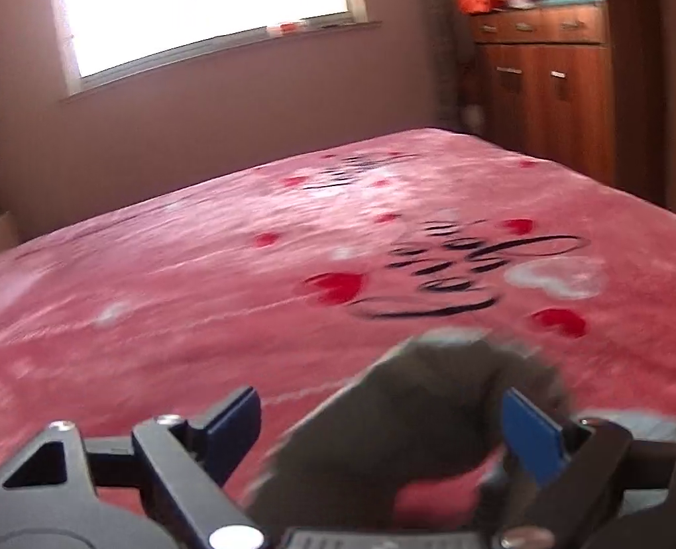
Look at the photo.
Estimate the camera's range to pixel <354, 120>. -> 2492 mm
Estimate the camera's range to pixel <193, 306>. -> 640 mm
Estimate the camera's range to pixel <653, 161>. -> 1574 mm
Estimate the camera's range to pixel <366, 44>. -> 2342 mm
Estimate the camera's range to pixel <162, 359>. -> 537 mm
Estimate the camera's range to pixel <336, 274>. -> 625 mm
